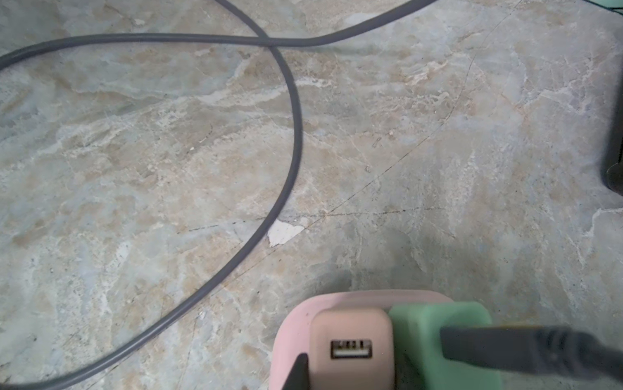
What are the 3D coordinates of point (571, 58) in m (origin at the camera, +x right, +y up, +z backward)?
(0.239, 0.117, -0.233)

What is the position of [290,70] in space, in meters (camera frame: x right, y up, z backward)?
(-0.014, 0.089, -0.224)

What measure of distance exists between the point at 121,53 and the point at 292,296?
8.10 inches

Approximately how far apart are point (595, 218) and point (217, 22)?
320 millimetres

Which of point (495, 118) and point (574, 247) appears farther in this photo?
point (495, 118)

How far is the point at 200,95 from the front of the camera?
0.707ft

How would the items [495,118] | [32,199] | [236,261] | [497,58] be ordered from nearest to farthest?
[236,261], [32,199], [495,118], [497,58]

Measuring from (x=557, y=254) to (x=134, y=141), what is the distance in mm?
291

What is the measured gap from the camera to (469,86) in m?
0.220

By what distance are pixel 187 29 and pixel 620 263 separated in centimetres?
35.6

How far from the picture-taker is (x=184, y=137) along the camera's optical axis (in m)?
0.202

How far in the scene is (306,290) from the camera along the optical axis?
0.530ft

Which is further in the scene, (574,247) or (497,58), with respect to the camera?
(497,58)

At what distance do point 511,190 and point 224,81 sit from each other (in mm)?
222

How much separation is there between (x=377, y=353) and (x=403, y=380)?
11 millimetres

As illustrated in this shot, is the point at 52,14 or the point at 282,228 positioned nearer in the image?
the point at 282,228

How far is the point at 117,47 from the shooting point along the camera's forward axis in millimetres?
231

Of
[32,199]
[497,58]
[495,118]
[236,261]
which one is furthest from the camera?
[497,58]

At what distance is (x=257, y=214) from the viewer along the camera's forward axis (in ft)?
0.591

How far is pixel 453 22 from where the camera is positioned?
24.7cm

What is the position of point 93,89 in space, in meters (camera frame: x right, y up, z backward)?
(-0.146, 0.066, -0.216)

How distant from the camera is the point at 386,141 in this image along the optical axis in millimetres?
200

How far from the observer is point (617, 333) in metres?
0.147
